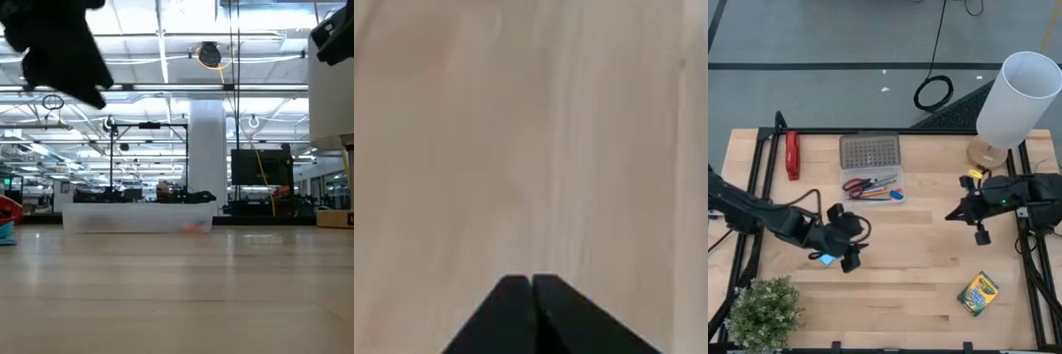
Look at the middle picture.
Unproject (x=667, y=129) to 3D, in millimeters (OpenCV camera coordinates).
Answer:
(75, -27, 395)

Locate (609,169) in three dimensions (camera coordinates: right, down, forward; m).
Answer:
(0.041, -0.004, 0.373)

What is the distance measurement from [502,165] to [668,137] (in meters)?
0.098

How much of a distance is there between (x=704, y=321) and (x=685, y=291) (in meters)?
0.016

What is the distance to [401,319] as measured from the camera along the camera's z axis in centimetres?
30.5

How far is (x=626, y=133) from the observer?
389mm

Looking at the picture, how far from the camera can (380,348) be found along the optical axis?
295 millimetres

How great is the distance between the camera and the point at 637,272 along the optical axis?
34.2 cm

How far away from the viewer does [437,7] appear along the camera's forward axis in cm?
41.6

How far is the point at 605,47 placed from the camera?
1.384 ft

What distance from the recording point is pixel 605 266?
340 mm

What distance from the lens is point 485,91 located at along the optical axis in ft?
1.268

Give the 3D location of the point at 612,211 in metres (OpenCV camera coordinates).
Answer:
(0.041, 0.018, 0.358)

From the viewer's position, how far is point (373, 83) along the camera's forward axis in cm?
37.5

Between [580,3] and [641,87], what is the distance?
0.074 metres
